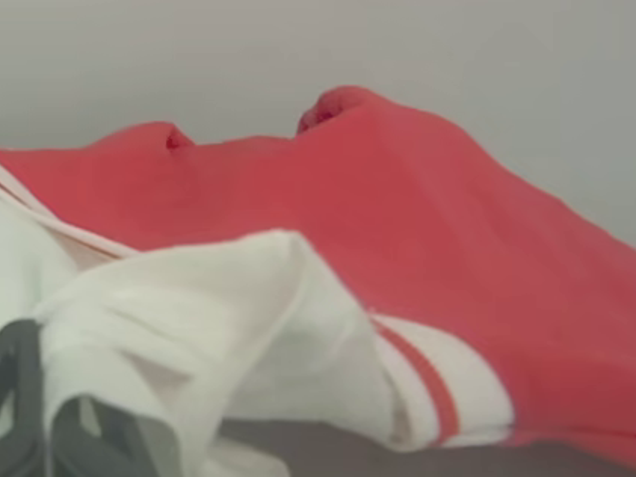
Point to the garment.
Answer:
(469, 255)

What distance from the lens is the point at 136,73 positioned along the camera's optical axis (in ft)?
1.076

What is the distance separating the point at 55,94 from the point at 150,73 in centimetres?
4.4

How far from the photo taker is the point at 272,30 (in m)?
0.332

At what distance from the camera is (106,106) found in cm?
33.4

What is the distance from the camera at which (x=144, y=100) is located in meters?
0.337

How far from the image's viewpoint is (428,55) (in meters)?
0.360

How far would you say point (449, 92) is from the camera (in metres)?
0.376

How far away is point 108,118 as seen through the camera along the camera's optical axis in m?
0.338

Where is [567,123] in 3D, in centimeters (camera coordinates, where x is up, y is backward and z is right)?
(5.4, -40.5, 11.1)

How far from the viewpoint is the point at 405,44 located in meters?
0.353

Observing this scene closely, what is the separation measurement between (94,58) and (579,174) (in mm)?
250

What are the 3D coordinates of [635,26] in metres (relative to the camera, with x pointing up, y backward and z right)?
(0.090, -0.377, 0.129)
